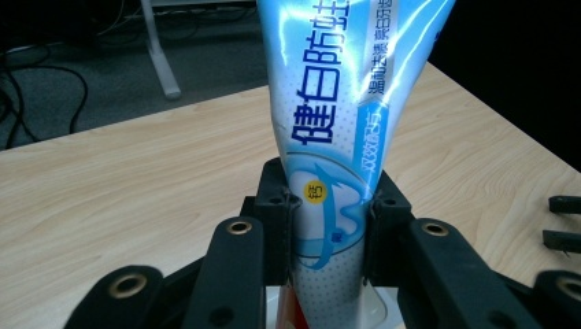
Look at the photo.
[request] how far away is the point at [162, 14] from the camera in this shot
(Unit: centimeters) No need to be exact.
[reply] 178 centimeters
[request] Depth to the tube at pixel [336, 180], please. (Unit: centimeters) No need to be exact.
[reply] 8 centimeters
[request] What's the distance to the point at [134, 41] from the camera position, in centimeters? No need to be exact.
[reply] 158 centimeters
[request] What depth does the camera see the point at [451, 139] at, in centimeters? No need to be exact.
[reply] 46 centimeters
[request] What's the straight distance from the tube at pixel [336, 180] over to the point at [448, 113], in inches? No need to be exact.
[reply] 20 inches
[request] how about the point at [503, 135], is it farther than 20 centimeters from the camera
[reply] Yes
